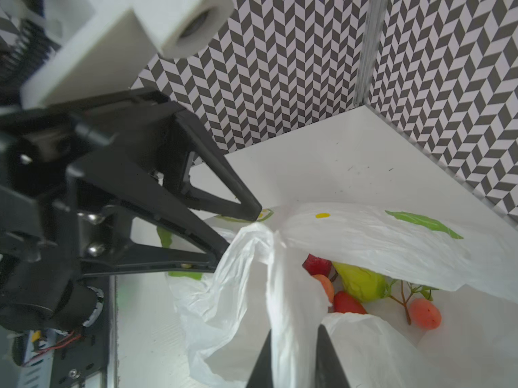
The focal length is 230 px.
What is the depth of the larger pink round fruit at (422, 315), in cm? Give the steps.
Actual size ~ 3.8 cm
Edges: (414, 324), (434, 305)
Size in the image = sqrt((434 - 414)**2 + (324 - 305)**2) = 28 px
Depth = focal length * actual size / size in the image = 230 * 3.8 / 28 = 31.2 cm
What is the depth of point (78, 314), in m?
0.347
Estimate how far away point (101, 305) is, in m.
0.374
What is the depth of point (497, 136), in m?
0.407
